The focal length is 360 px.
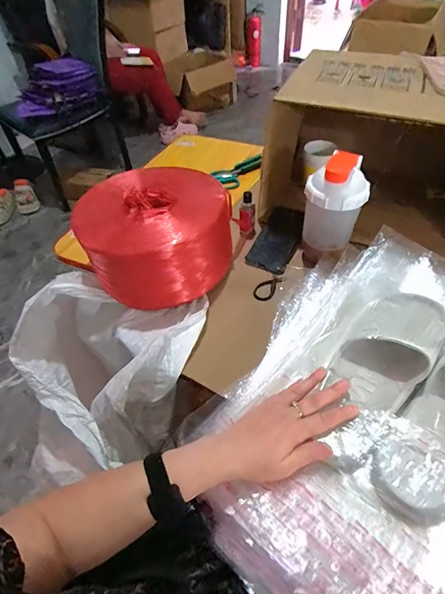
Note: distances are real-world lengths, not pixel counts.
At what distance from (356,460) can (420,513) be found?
73mm

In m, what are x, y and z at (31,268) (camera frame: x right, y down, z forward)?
(-0.844, -0.127, 1.576)

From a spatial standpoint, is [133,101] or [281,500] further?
[133,101]

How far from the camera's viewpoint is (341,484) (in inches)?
15.99

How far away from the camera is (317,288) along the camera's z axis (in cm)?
57.7

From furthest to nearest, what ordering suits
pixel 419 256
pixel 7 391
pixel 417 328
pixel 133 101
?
pixel 133 101 → pixel 7 391 → pixel 419 256 → pixel 417 328

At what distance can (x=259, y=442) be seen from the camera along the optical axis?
1.328 ft

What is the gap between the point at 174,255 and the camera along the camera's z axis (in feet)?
1.761

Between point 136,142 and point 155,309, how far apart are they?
210.6cm

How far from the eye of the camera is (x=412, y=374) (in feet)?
1.405

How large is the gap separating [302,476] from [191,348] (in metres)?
0.235

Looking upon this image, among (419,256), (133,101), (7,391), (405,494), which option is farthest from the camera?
(133,101)

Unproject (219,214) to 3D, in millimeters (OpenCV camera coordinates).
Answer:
(-4, -133, 570)

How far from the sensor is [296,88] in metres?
0.615

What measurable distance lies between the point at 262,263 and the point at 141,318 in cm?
24.5

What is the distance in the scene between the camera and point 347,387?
440mm

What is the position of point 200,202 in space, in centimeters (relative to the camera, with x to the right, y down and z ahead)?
(-3.6, -15.6, 58.6)

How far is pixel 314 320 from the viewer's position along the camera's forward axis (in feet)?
1.744

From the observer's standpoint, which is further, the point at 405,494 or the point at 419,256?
the point at 419,256

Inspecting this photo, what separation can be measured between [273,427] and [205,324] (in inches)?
8.09

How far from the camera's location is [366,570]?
0.350 metres

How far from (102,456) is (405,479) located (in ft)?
1.410
